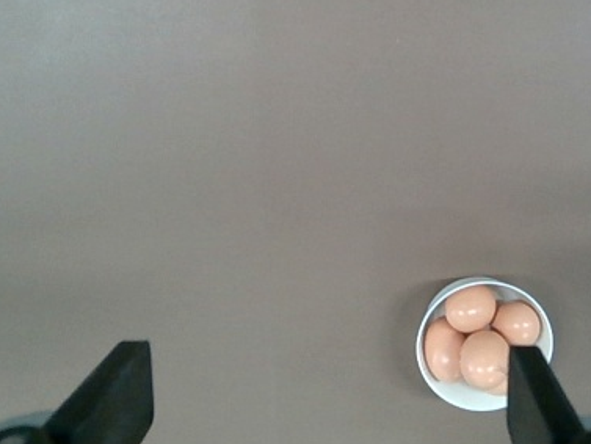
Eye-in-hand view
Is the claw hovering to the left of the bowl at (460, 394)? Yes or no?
yes
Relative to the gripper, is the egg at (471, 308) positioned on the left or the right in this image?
right
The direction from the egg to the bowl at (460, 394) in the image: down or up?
down
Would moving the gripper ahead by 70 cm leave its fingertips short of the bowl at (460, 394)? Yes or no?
no
